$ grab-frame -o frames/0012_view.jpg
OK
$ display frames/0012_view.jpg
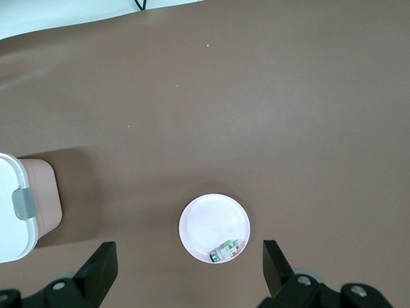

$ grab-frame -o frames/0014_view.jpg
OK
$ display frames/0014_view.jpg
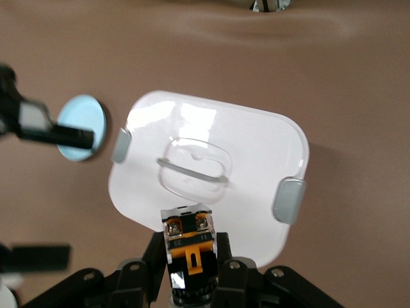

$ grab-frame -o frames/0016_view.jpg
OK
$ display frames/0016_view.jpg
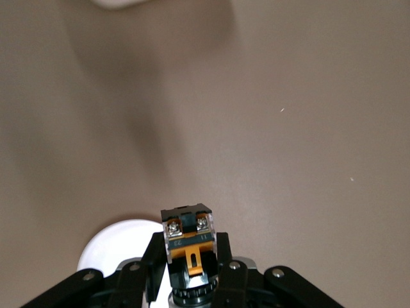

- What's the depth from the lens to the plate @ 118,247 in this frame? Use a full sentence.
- The depth of the plate @ 118,247 is 15.2 in.
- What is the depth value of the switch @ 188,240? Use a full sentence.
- In this image, the depth of the switch @ 188,240 is roughly 5.6 in.
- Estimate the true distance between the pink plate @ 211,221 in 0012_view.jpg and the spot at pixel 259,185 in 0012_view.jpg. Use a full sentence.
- In the real scene, the pink plate @ 211,221 in 0012_view.jpg and the spot at pixel 259,185 in 0012_view.jpg are separated by 6.2 in, point to point.
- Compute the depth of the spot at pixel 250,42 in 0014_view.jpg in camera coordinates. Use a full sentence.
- The depth of the spot at pixel 250,42 in 0014_view.jpg is 22.2 in.
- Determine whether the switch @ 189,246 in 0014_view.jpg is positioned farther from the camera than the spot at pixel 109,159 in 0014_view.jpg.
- No
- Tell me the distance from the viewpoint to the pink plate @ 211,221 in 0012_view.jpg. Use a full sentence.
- From the lens, the pink plate @ 211,221 in 0012_view.jpg is about 25.6 in away.
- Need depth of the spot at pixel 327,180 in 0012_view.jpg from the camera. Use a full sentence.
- Measured from the camera, the spot at pixel 327,180 in 0012_view.jpg is 24.9 in away.
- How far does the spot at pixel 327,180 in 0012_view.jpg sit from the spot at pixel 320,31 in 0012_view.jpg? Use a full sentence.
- A string stretched from the spot at pixel 320,31 in 0012_view.jpg to the spot at pixel 327,180 in 0012_view.jpg would measure 14.7 in.
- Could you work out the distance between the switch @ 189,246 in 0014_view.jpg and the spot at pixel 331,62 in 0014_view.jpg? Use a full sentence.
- distance from the switch @ 189,246 in 0014_view.jpg to the spot at pixel 331,62 in 0014_view.jpg is roughly 19.7 in
